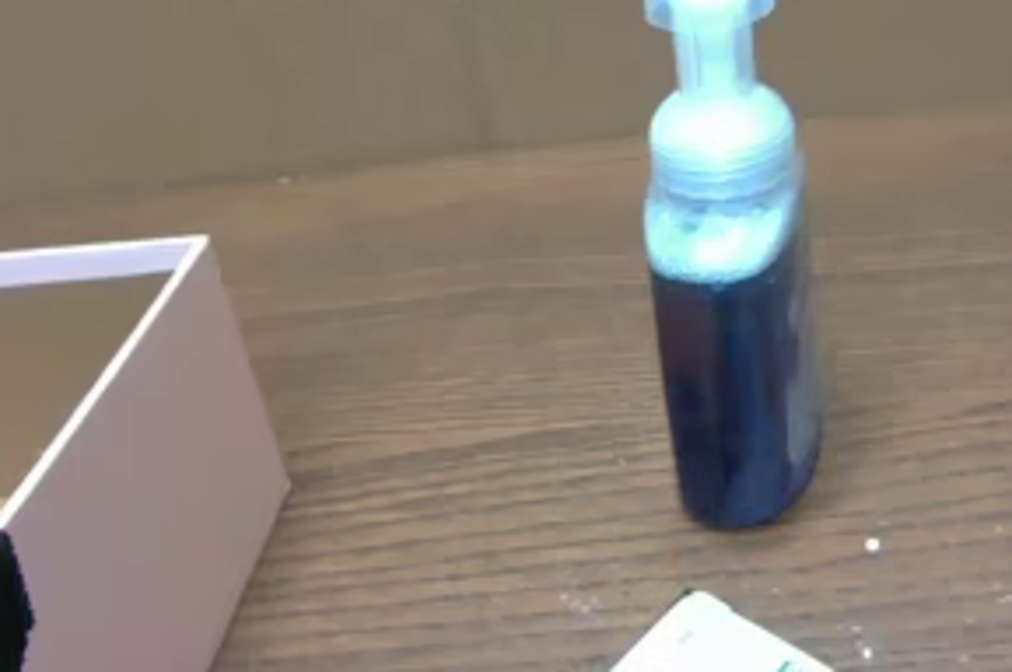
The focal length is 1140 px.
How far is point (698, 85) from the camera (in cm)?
31.2
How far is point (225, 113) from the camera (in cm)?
65.5
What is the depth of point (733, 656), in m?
0.28
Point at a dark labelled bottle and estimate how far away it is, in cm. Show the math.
Location: (723, 208)
Edge pixels: (645, 236), (802, 228)
Apparent size = √((802 − 645)² + (236 − 228)²) = 157 px
Real size ≈ 4.4 cm
Depth = focal length × real size / apparent size = 1140 × 4.4 / 157 = 31.9 cm
